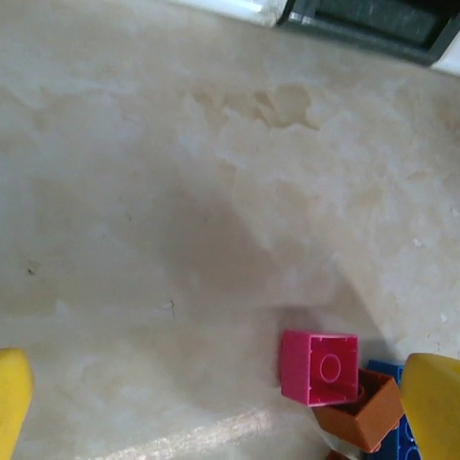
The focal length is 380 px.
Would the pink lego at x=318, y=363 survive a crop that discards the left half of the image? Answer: yes
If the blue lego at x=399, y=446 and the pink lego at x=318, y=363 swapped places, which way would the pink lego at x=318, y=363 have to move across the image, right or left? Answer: right
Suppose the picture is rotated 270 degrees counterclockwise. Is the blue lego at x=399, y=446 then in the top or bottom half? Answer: bottom
